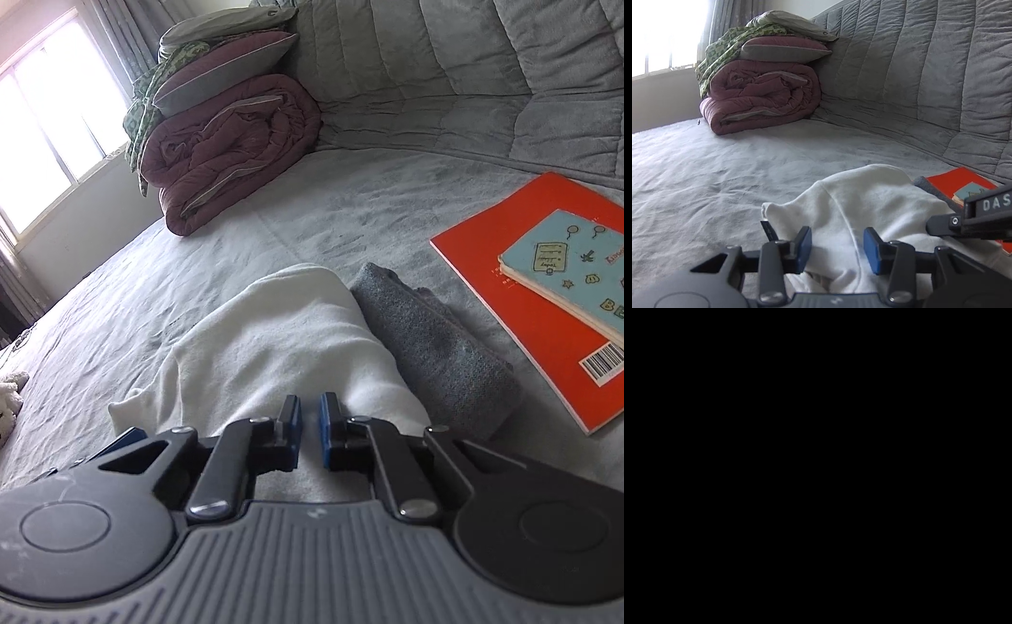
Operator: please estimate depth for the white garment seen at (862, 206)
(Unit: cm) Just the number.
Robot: 18.1
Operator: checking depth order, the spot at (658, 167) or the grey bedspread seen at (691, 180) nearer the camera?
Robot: grey bedspread seen at (691, 180)
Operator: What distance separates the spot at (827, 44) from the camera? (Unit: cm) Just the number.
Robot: 103.2
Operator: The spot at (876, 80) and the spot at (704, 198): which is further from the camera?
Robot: spot at (876, 80)
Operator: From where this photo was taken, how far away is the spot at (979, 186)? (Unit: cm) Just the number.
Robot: 33.8
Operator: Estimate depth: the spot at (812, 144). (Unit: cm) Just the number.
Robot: 62.2
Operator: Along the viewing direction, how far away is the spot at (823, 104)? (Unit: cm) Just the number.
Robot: 102.7
